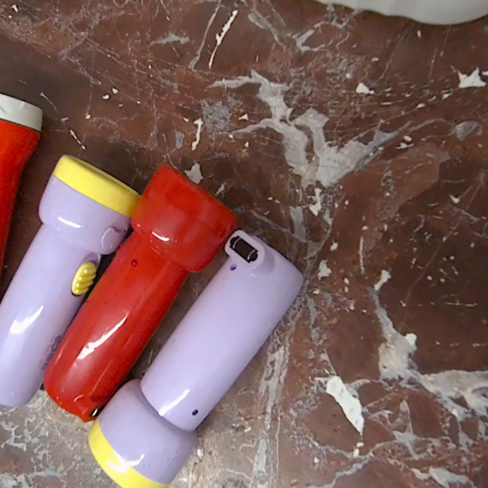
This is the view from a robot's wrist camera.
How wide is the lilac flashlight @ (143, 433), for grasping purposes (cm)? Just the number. 3.5
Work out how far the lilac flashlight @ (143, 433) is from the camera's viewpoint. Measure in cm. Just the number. 22.7
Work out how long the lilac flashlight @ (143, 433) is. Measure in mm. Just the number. 118
